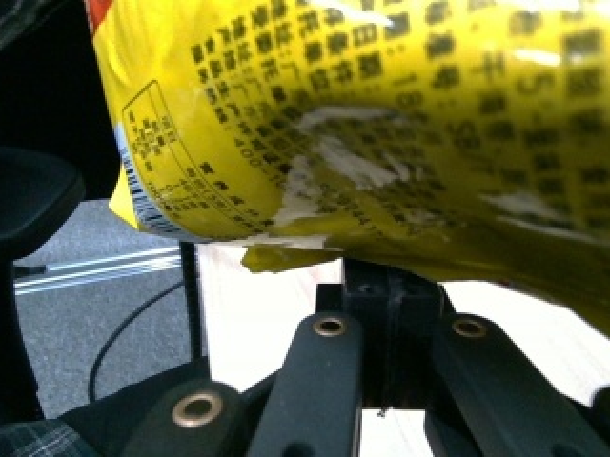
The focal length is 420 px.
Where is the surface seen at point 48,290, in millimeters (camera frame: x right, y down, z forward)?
(-657, 160, 1108)

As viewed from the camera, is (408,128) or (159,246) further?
(159,246)

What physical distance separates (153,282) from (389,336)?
1.142 m

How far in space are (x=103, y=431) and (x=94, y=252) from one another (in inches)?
42.00

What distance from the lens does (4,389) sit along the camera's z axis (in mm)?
353

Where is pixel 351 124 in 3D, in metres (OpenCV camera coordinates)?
(0.008, -0.017, 0.066)

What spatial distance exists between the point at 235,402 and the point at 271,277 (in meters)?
0.203

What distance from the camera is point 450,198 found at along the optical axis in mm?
59

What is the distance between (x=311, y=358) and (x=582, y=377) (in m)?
0.202

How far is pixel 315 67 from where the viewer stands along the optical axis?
2.43 inches

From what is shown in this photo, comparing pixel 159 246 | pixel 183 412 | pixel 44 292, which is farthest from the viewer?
pixel 159 246

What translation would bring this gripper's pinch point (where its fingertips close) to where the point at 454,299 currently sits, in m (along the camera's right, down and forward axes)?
(0.073, 0.036, 0.129)

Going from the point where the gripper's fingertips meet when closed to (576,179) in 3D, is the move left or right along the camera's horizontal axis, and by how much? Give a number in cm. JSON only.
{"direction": "right", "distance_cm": 2.0}

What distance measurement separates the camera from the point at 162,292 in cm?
109.5

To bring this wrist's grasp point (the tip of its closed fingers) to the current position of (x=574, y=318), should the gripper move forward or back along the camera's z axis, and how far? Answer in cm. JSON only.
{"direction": "forward", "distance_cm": 11.6}

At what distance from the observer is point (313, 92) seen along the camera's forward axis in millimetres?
64

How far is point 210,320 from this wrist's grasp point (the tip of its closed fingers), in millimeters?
151

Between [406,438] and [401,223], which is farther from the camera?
[406,438]

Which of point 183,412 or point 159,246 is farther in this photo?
point 159,246

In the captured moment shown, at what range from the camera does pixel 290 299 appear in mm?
245

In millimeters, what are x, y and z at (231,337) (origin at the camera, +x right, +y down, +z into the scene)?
(-39, 59, 227)

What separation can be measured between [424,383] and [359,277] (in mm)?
24

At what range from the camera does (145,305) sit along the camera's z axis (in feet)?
3.486

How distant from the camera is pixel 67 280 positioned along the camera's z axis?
1.133 metres

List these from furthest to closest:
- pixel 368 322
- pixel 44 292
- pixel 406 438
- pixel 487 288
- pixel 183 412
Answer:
1. pixel 44 292
2. pixel 487 288
3. pixel 406 438
4. pixel 368 322
5. pixel 183 412

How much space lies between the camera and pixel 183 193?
8.5 centimetres

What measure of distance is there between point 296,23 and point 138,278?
1.180m
